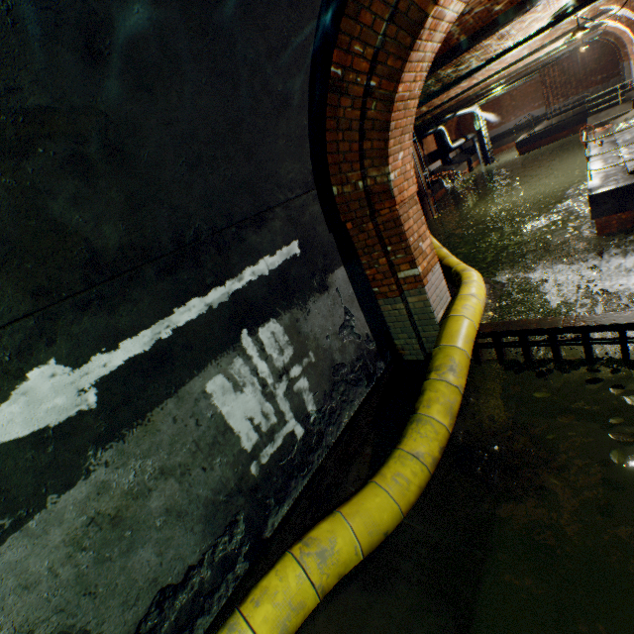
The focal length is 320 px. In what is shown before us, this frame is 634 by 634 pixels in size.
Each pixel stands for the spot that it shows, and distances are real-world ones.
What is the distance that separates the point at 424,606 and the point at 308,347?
2.31 m

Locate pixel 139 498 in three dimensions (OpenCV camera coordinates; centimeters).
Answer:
(-120, 123, 214)

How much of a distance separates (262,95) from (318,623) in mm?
4235

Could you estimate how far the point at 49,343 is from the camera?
182 centimetres

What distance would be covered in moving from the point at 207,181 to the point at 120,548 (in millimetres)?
2610

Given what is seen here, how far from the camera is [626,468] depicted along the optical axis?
2.75m

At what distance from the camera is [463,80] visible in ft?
34.7

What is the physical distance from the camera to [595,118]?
758 inches

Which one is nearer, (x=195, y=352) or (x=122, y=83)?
(x=122, y=83)

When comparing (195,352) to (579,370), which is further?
(579,370)

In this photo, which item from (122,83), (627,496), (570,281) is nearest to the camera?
(122,83)

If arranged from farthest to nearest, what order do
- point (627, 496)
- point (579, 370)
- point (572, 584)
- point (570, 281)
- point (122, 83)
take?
1. point (570, 281)
2. point (579, 370)
3. point (627, 496)
4. point (572, 584)
5. point (122, 83)

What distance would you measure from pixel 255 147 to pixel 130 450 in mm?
2554

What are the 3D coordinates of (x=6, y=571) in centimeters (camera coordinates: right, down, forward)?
(-163, 133, 166)

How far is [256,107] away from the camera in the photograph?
2609 millimetres

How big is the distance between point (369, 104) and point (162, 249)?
8.39 feet

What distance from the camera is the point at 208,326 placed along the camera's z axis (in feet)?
8.48

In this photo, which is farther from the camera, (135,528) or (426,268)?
(426,268)

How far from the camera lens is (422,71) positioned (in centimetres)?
332

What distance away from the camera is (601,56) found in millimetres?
24516

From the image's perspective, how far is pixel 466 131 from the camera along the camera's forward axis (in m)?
40.0

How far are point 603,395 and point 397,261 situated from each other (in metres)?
2.68

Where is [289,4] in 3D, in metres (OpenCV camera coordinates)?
(-0.20, -2.32, 2.35)
